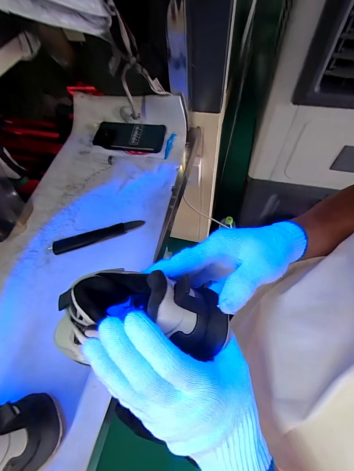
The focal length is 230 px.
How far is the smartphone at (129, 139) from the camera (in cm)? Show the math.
Opposite edges: (94, 135), (164, 139)
Real span across the view ≈ 16.6 cm
Span in the image = √((164 − 94)² + (139 − 135)²) = 70 px
Depth = focal length × real span ÷ span in the image = 230 × 16.6 ÷ 70 = 54.5 cm
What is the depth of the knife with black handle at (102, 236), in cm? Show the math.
Opposite edges: (51, 249), (145, 222)
Real span across the view ≈ 18.3 cm
Span in the image = √((145 − 51)² + (249 − 222)²) = 98 px
Depth = focal length × real span ÷ span in the image = 230 × 18.3 ÷ 98 = 42.9 cm
